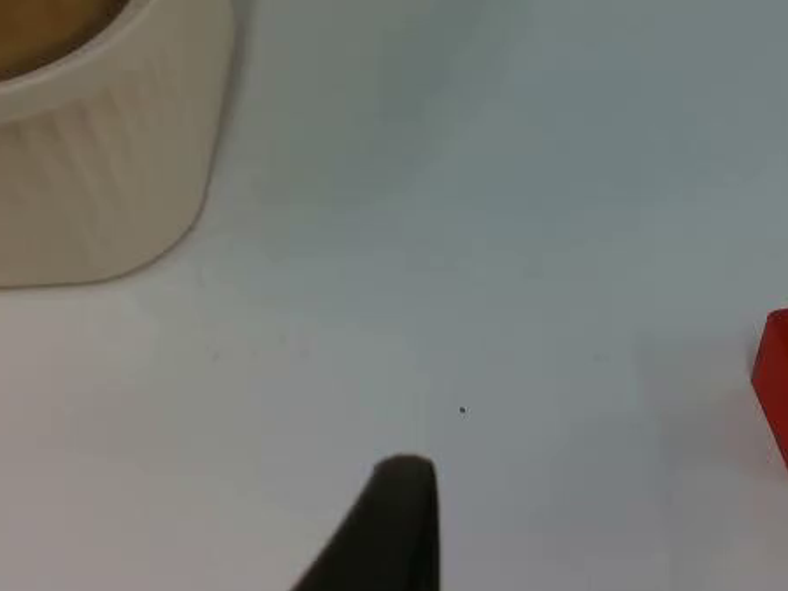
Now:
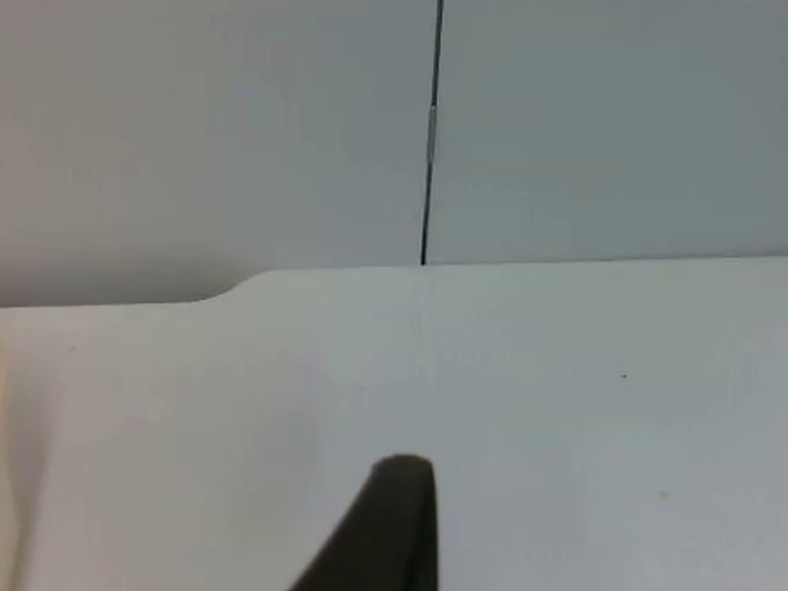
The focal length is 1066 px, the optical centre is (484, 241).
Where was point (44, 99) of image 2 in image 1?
out of view
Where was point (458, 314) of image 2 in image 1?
out of view
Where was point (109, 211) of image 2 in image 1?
out of view
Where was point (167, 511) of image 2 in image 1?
[371, 22]
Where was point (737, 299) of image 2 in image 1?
out of view
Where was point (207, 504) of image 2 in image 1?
[410, 18]
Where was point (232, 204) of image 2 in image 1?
out of view
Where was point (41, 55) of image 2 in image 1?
out of view
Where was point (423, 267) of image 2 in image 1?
out of view
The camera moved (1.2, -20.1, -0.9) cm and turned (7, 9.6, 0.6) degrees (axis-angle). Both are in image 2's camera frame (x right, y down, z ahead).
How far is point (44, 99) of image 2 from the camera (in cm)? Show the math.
Match in image 1: out of view, so can't triangulate
Depth ~ 63.8 cm
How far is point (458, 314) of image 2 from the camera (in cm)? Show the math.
Match in image 1: out of view, so can't triangulate
Depth ~ 73.8 cm
